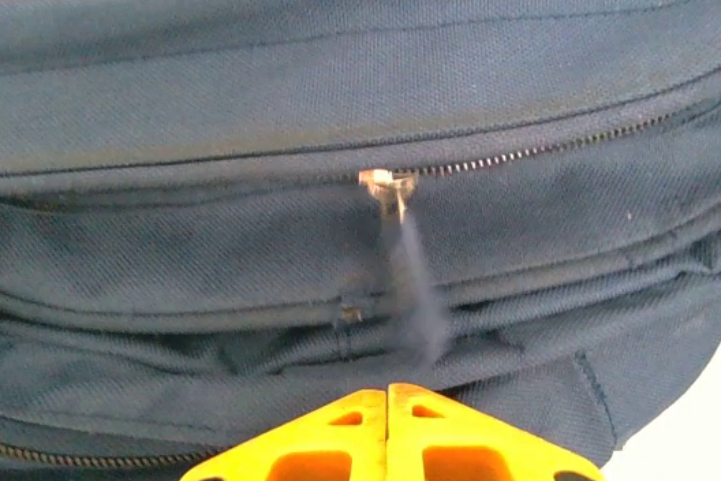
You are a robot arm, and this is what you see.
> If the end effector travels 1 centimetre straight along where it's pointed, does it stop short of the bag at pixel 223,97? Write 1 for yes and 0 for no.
1
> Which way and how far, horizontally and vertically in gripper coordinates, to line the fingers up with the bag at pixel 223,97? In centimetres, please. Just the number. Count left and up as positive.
[3.0, 4.9]
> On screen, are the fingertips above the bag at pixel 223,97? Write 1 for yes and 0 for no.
0
